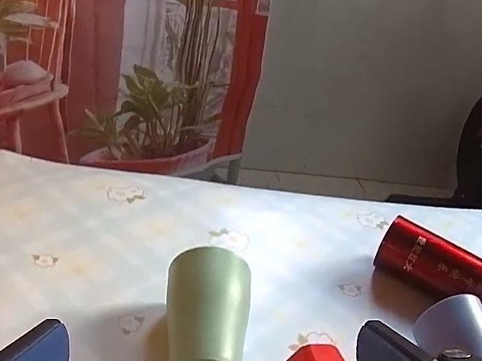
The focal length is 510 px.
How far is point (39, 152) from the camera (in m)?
0.937
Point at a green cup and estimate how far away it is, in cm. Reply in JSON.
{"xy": [207, 279], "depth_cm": 38.4}
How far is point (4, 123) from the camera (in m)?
0.851
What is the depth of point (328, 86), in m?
1.487
